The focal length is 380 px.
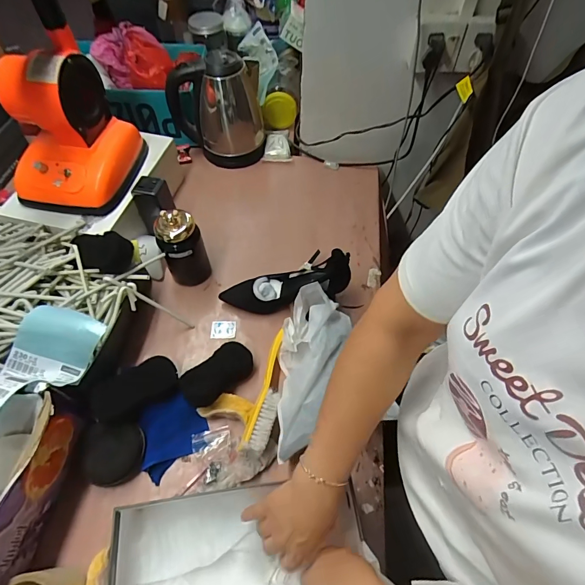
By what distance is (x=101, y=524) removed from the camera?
53.3 cm

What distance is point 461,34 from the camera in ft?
2.33

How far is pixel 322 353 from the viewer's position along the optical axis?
586 mm

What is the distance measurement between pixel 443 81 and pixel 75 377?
859 millimetres

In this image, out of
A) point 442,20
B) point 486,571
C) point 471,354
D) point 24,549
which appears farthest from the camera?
point 442,20

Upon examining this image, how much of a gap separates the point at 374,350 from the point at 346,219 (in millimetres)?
527

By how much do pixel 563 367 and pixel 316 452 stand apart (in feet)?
0.88

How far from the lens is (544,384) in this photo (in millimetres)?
223

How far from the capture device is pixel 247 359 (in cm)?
63.1

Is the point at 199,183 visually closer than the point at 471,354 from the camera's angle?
No

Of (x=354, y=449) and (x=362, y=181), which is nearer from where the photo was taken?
(x=354, y=449)

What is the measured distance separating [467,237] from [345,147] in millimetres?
679

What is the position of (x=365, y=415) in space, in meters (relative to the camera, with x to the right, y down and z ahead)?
(0.078, 0.132, 0.405)

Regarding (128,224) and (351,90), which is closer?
(128,224)

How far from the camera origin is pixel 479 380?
26.2cm

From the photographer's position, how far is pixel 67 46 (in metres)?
0.60

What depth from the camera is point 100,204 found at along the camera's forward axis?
2.286 feet

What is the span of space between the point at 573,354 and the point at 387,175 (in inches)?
33.58

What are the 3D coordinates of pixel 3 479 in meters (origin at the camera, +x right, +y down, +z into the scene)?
(-0.356, 0.230, 0.465)

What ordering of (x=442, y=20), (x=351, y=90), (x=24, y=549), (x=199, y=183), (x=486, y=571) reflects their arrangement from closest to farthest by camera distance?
(x=486, y=571) → (x=24, y=549) → (x=442, y=20) → (x=199, y=183) → (x=351, y=90)

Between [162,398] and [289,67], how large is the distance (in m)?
0.97

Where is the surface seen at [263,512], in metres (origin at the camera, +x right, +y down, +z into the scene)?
(-0.036, 0.271, 0.464)

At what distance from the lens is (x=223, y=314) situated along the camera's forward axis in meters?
0.73
